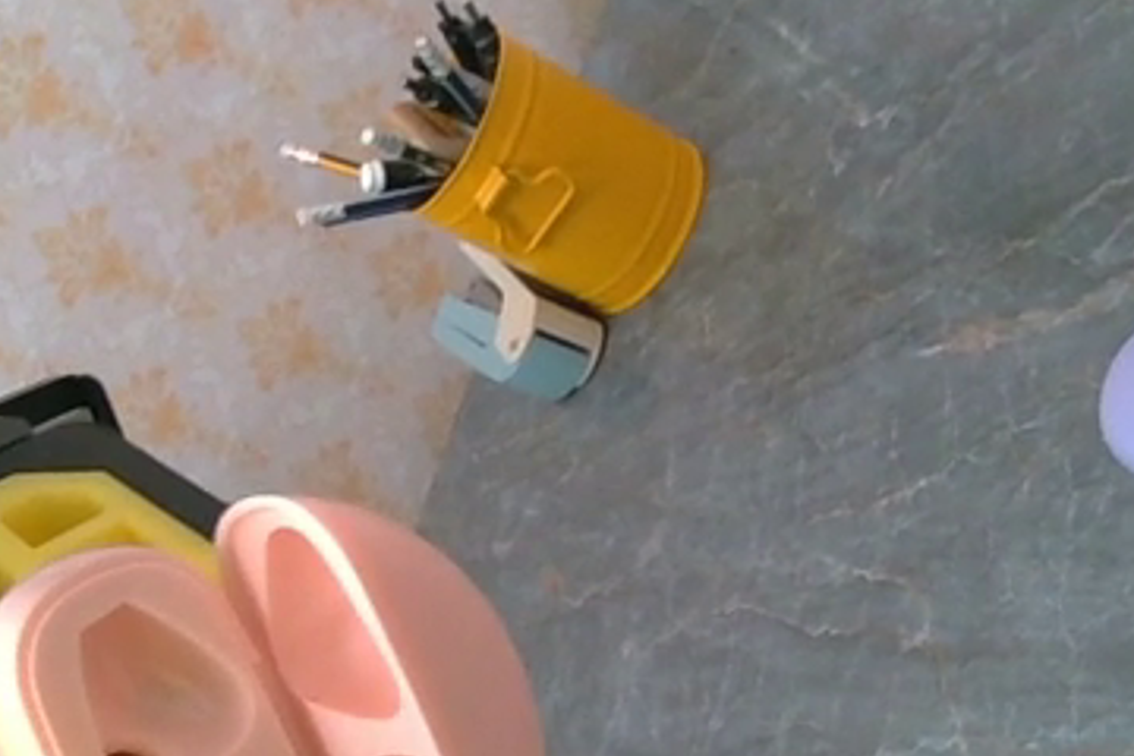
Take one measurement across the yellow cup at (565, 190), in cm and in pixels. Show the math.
Physical span ≈ 8.6 cm
Edges: (522, 268), (616, 101)
Span in pixels = √((616 − 522)² + (268 − 101)²) = 192 px
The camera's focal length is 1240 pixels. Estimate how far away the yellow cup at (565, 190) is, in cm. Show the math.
Depth = focal length × physical span / span in pixels = 1240 × 8.6 / 192 = 55.5 cm
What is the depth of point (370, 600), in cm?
10.4
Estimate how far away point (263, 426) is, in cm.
76.1
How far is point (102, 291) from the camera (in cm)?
70.8
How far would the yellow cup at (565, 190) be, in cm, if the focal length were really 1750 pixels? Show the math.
Depth = focal length × physical span / span in pixels = 1750 × 8.6 / 192 = 78.4 cm
